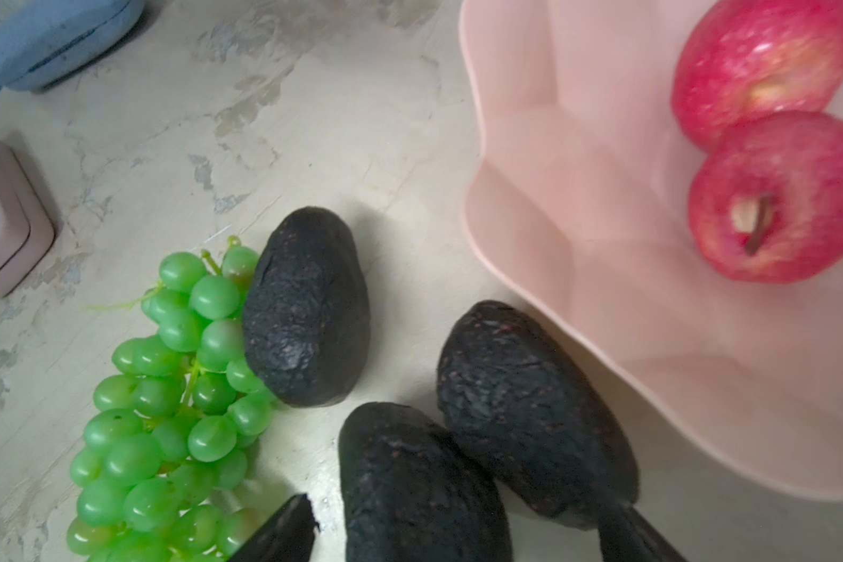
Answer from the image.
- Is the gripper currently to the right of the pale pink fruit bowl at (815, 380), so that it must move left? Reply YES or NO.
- NO
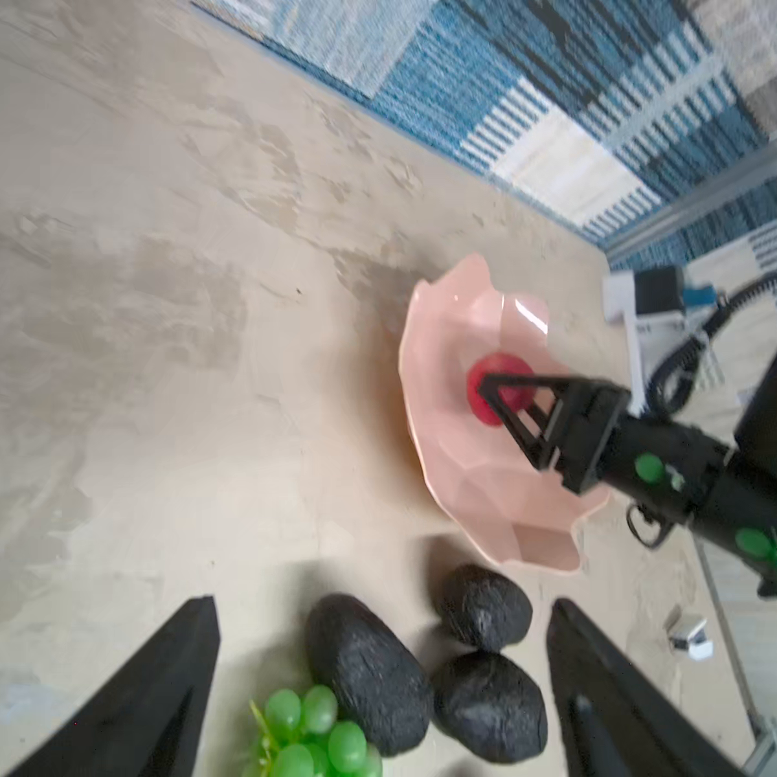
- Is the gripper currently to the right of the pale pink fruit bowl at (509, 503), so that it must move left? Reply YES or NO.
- NO
